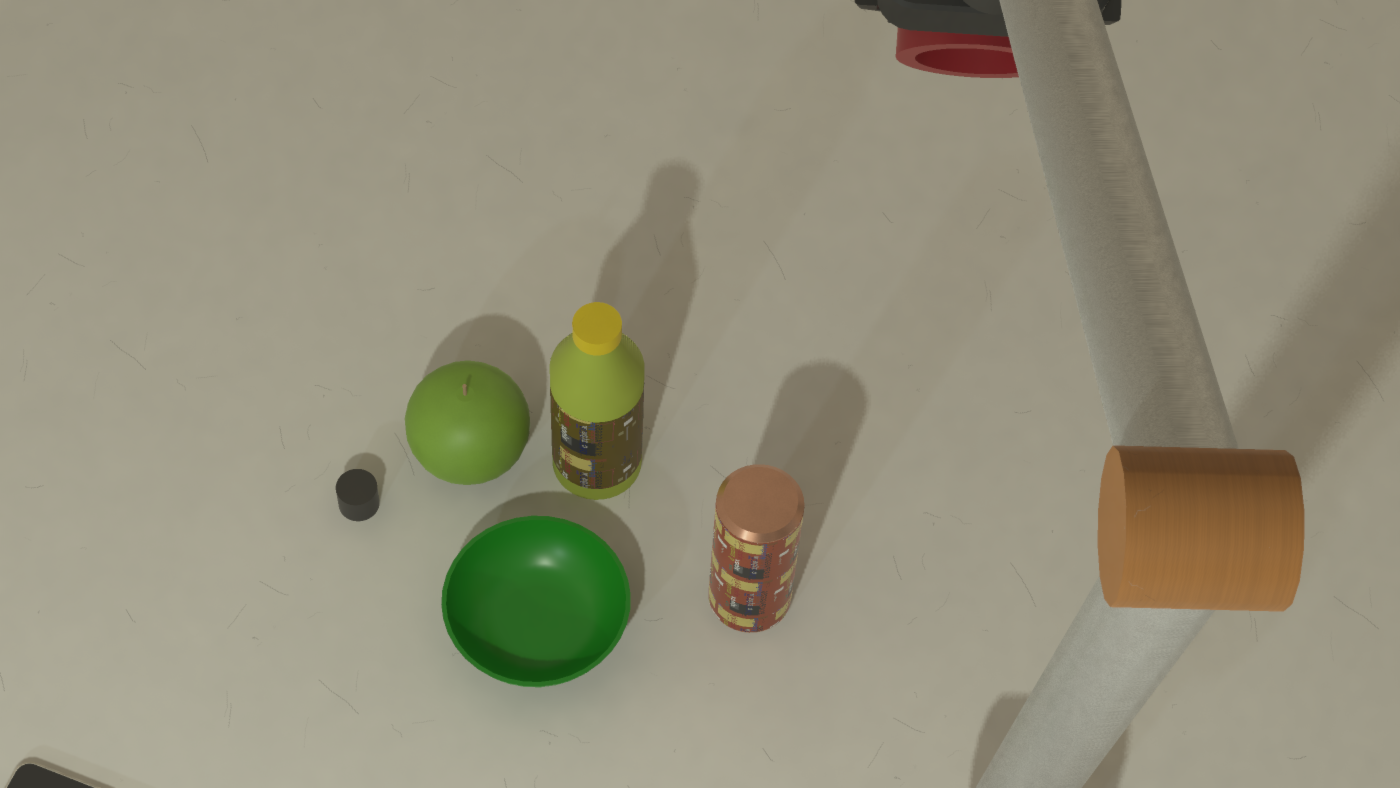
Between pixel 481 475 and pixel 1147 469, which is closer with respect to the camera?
pixel 1147 469

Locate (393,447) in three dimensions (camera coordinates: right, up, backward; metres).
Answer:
(-0.202, -0.035, -1.752)

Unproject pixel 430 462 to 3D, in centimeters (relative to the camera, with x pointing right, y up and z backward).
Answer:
(-17.2, -4.4, -169.8)

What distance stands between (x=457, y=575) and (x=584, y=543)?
0.273 feet

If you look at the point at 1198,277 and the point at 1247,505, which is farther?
the point at 1198,277

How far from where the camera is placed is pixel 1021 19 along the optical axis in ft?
4.071

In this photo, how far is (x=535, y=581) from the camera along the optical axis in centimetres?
170.2

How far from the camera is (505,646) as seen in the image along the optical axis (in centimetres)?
167.9

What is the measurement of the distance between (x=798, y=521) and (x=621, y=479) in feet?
0.578

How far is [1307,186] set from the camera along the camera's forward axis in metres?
1.882

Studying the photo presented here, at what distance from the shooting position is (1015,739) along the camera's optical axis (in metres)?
1.250

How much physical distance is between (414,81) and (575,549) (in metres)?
0.402

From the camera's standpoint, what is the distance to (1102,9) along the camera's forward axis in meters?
1.509

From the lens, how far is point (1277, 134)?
1.904 meters

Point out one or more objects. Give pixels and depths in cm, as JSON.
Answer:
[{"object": "bottle", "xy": [597, 405], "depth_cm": 163.3}, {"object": "can", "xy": [755, 547], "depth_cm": 158.6}]

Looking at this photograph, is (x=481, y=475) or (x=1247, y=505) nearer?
(x=1247, y=505)

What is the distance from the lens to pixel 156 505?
1725 mm

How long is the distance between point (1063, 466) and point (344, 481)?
47.2cm
